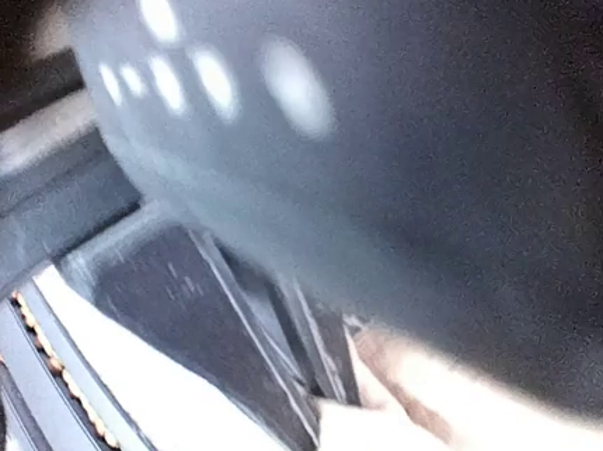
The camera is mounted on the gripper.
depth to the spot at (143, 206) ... 2.5 in.
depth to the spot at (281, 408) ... 3.5 in.
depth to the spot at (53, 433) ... 6.1 in.
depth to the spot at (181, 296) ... 2.8 in.
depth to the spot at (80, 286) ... 2.4 in.
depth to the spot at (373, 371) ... 4.5 in.
